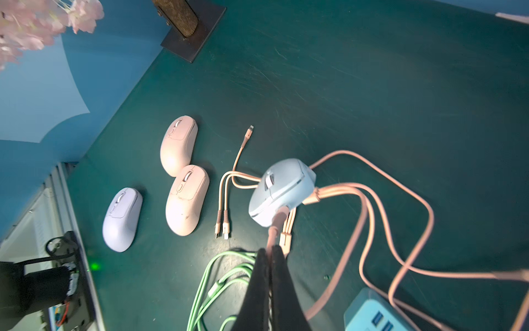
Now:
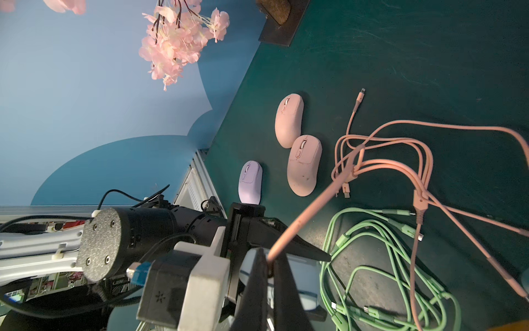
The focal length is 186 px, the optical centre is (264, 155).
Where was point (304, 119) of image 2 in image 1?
[196, 144]
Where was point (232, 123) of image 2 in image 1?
[115, 134]
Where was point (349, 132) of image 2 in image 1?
[235, 168]
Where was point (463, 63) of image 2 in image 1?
[323, 121]
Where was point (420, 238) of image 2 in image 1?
hidden
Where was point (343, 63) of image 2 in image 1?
[238, 95]
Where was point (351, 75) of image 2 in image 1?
[243, 110]
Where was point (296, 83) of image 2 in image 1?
[193, 104]
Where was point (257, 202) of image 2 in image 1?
[128, 242]
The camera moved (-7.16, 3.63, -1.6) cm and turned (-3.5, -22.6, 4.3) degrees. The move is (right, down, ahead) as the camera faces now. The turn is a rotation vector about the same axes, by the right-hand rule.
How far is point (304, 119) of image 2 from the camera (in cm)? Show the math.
Match in image 1: (196, 144)
Lens distortion: small
With the camera's turn undone = (196, 144) rotated by (3.5, 22.6, -4.3) degrees = (271, 136)
Disparity in x = 271 - 304 = -33 px
Pixels from centre = 271 - 264 = 7 px
Depth = (focal length * move right - pixels from centre * move ahead) / disparity = (186 * (-7.16) - 7 * (-1.6)) / (-33) = (-1331.76 - (-11.2)) / (-33) = -1320.56 / (-33) = 40.0 cm
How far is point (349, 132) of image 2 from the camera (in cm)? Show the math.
Match in image 1: (235, 168)
Lens distortion: small
With the camera's turn undone = (235, 168) rotated by (3.5, 22.6, -4.3) degrees = (310, 156)
Disparity in x = 310 - 349 = -39 px
Pixels from centre = 310 - 264 = 46 px
Depth = (focal length * move right - pixels from centre * move ahead) / disparity = (186 * (-7.16) - 46 * (-1.6)) / (-39) = (-1331.76 - (-73.6)) / (-39) = -1258.16 / (-39) = 32.3 cm
